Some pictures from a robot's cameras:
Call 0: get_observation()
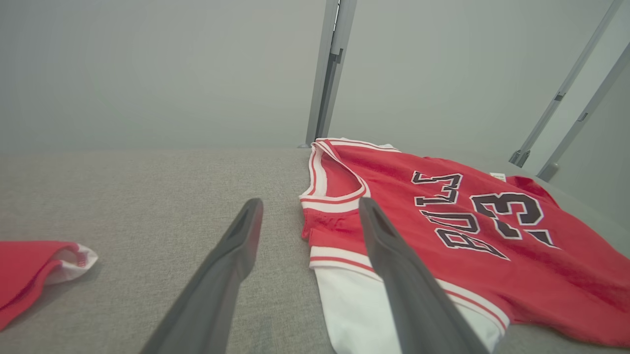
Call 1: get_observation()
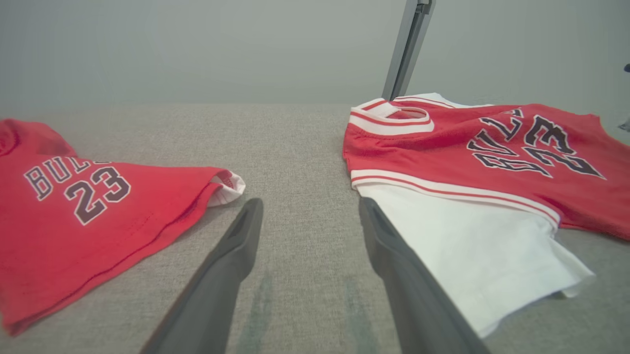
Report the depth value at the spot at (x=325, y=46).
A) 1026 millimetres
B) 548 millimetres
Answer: B
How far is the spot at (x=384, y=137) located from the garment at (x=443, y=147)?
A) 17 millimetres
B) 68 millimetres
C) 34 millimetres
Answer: B
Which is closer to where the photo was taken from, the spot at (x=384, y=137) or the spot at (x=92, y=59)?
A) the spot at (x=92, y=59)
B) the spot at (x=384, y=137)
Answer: B
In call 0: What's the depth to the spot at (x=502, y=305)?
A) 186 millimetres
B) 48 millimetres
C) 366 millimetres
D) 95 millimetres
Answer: A
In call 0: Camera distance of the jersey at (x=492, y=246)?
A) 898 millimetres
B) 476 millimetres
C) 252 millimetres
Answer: C
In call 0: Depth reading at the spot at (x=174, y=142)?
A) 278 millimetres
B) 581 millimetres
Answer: B
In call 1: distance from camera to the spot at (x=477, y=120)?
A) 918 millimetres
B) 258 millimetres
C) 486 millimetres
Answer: B
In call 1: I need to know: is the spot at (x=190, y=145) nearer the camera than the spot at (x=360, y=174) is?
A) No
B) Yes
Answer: A
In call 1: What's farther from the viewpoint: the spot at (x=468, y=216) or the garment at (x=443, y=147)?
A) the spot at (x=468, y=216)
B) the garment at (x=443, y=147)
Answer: B
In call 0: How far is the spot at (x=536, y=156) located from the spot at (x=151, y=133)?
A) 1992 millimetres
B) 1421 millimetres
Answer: B
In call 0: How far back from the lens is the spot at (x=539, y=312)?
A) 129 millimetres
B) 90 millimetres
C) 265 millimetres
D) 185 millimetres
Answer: D
